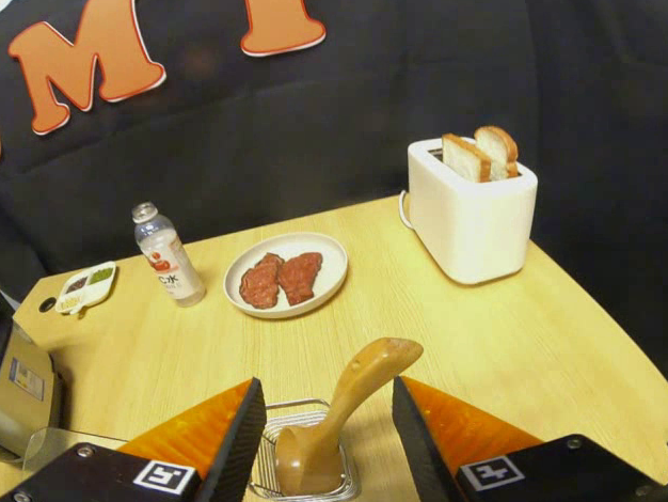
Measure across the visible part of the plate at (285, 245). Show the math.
Actual size ≈ 19.1 cm
Opposite edges: (227, 295), (347, 255)
Apparent size = √((347 - 227)² + (295 - 255)²) = 126 px
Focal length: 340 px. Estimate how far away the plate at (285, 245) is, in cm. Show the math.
Depth = focal length · actual size / apparent size = 340 · 19.1 / 126 = 51.5 cm
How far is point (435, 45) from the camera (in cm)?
51.9
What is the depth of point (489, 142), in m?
0.368
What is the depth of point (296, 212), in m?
0.697
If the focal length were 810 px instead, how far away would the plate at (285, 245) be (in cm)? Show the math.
Depth = focal length · actual size / apparent size = 810 · 19.1 / 126 = 122.8 cm
